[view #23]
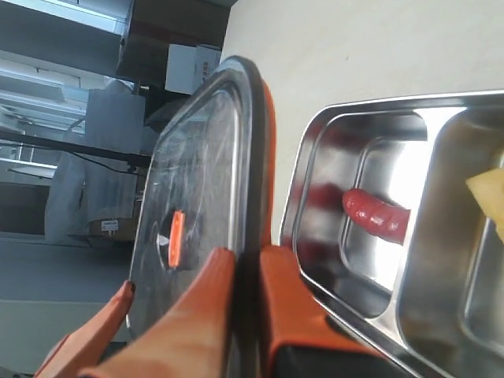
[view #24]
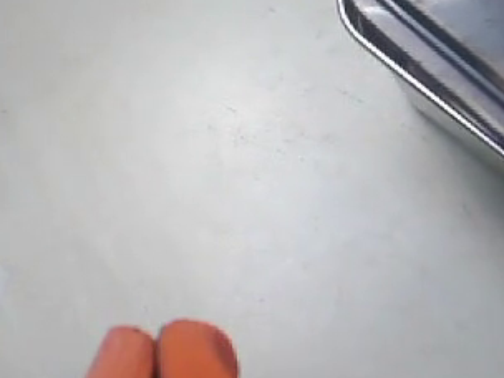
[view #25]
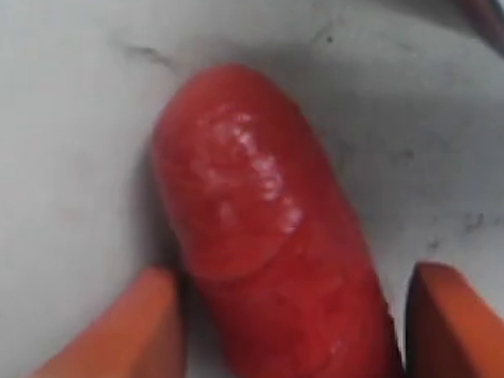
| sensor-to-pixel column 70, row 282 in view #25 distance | 0.4 ft. |
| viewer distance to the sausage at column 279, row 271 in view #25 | 0.3 ft. |
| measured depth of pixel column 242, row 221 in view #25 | 0.3 ft. |
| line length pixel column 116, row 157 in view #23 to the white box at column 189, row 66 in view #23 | 1.5 ft. |
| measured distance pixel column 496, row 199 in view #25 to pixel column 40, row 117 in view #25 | 0.3 ft. |
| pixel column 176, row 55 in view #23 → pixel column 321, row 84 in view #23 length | 3.8 ft. |
